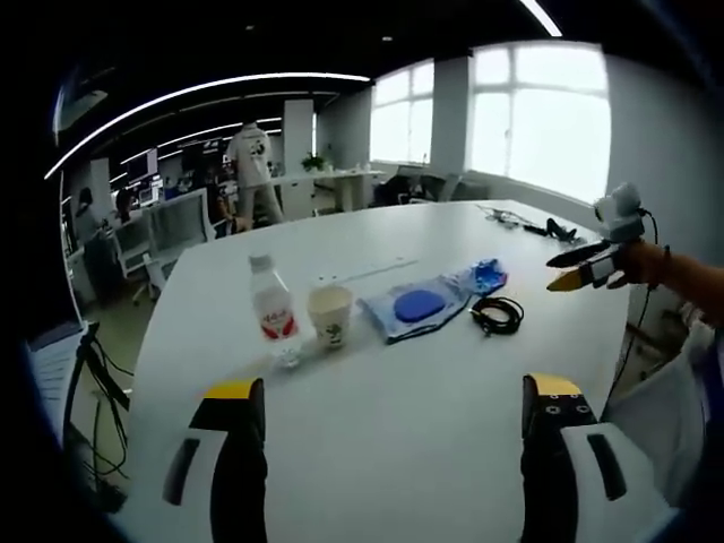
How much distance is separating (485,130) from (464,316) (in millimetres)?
2761

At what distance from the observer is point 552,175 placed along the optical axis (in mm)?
1802

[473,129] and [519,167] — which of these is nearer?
[519,167]

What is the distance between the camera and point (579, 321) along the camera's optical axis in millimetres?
414

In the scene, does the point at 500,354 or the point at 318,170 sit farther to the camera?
the point at 318,170

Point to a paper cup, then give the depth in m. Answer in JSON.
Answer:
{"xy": [330, 315], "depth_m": 0.325}

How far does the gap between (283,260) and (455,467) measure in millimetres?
636

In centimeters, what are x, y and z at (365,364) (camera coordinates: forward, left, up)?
(34.1, 2.9, -12.7)

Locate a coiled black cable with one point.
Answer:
(497, 315)

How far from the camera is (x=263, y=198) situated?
90.28 inches

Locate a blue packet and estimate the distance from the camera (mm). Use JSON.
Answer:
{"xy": [488, 275], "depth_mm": 566}

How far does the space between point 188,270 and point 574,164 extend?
9.265 ft

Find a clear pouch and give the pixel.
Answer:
(416, 306)

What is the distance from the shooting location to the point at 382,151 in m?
3.89

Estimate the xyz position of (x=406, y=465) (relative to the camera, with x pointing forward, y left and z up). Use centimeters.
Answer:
(20.6, -2.3, -20.6)

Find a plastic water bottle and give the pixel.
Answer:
(272, 303)

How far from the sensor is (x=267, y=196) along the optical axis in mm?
2303

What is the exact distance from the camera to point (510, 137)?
79.96 inches

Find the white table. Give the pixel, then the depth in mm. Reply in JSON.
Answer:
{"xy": [453, 453], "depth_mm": 217}

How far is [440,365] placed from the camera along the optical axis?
1.115 ft

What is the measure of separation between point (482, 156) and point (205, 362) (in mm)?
3047

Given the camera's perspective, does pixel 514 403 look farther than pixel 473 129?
No

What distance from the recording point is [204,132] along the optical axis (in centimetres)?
365.7
